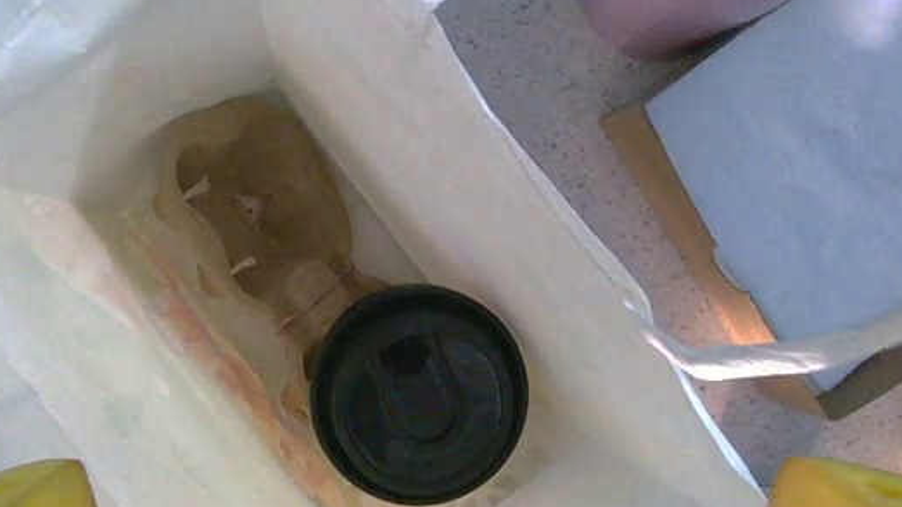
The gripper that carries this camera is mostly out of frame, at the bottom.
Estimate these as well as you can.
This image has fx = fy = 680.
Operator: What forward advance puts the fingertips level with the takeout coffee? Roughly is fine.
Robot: about 14 cm
